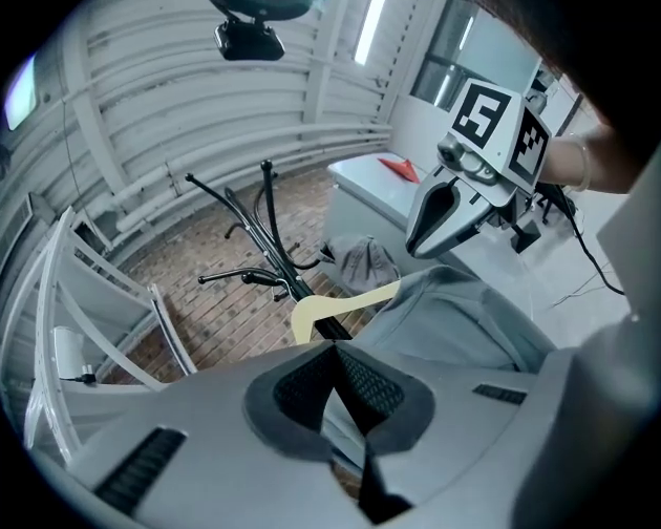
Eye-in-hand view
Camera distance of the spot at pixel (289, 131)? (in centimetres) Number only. 111.6
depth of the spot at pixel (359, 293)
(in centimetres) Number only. 31.5
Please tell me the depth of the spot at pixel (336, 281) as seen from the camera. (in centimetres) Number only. 90.1
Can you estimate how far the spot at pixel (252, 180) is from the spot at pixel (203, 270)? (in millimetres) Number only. 920
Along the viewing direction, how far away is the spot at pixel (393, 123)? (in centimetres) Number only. 231.0
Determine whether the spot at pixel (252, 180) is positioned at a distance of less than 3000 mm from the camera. Yes
